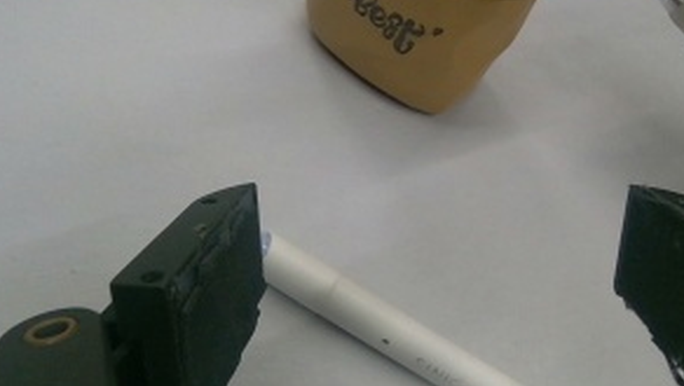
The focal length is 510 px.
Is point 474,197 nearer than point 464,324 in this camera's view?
No

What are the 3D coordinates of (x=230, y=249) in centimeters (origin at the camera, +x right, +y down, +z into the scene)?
(-1.8, 0.9, 8.4)

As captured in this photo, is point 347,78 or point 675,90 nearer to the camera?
point 347,78

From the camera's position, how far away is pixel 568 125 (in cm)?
23.6

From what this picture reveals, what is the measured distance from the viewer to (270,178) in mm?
170

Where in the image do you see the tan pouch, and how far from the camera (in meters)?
[439, 8], 0.171 meters

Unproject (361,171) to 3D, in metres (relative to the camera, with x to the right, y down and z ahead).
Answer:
(0.008, -0.007, 0.182)

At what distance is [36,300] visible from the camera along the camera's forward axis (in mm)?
129

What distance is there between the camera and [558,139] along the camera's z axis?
227 mm

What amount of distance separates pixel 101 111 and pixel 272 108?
0.180 ft

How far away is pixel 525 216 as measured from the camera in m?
0.192

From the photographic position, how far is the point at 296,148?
180mm

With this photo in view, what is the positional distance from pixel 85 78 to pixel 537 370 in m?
0.173

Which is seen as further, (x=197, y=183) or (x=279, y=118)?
(x=279, y=118)

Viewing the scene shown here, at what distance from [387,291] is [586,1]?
273mm

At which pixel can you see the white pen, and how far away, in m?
[455, 377], 0.136 m

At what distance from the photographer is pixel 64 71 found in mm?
172

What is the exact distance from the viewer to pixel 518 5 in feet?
0.564

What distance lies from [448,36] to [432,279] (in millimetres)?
85
